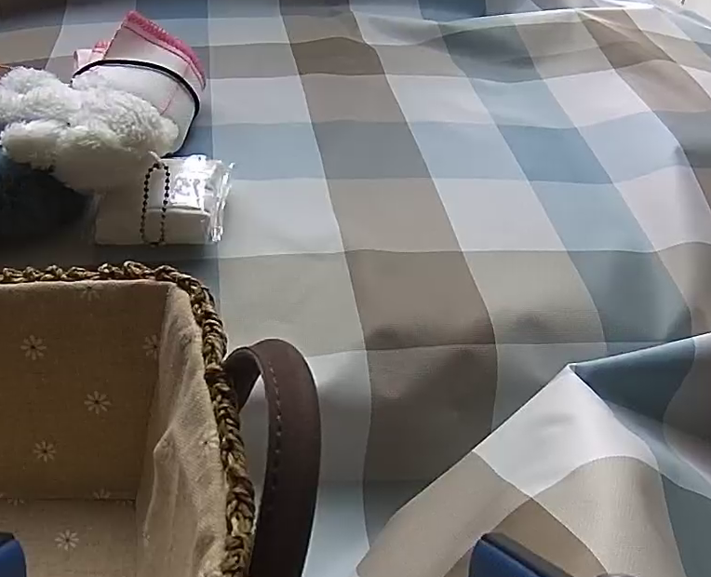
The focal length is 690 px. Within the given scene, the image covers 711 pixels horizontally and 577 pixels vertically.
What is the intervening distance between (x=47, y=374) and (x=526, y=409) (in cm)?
19.0

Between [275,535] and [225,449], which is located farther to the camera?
[225,449]

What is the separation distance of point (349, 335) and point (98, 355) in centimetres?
11.4

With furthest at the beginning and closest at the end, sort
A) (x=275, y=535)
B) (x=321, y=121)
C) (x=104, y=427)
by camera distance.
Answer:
1. (x=321, y=121)
2. (x=104, y=427)
3. (x=275, y=535)

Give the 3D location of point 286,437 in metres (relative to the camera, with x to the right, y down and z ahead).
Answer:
(-0.016, 0.035, 0.160)

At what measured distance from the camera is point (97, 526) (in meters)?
0.25

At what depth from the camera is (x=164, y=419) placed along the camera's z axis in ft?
0.77

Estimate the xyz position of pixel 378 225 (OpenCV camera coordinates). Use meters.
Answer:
(0.012, -0.033, 0.371)

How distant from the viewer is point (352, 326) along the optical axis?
12.49 inches

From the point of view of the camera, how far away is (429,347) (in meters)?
0.31

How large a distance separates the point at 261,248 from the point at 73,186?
9.9cm

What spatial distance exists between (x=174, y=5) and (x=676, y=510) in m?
0.54

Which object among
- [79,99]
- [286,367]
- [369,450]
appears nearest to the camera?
[286,367]

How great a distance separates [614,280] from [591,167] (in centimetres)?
10.7

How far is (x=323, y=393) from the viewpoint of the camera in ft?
0.96

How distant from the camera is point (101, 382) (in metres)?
0.25

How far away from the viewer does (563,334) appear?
33.3 centimetres

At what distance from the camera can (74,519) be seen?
25.3 cm

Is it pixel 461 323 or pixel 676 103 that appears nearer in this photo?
pixel 461 323

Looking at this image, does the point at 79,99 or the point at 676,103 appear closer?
the point at 79,99

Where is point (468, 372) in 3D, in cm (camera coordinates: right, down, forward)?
(5.2, 3.7, 31.3)

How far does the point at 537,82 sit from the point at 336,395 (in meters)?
0.33

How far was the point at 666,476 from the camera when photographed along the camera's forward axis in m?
0.24
